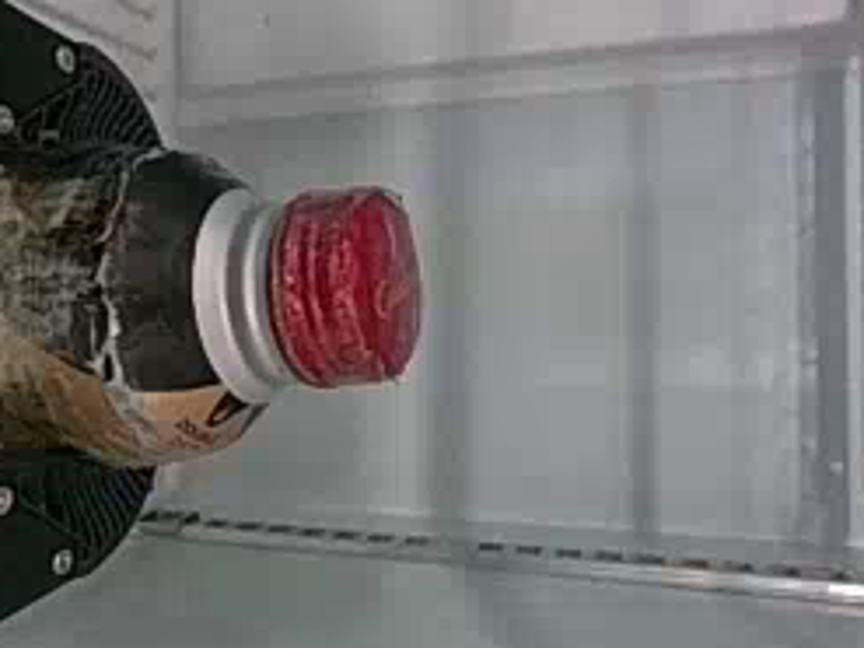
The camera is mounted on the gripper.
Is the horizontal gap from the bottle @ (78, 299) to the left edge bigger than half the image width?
no
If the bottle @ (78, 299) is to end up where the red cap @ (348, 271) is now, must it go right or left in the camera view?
right
